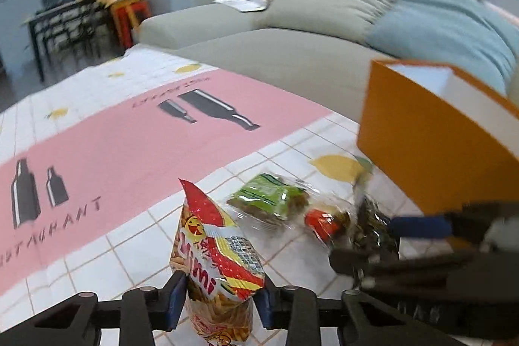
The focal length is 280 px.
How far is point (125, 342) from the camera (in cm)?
6.7
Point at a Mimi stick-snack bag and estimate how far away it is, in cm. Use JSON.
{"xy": [220, 263], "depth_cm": 12.3}
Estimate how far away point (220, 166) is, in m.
0.318
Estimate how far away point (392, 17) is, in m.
0.548
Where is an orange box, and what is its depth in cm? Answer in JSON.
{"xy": [440, 132], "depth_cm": 19.3}
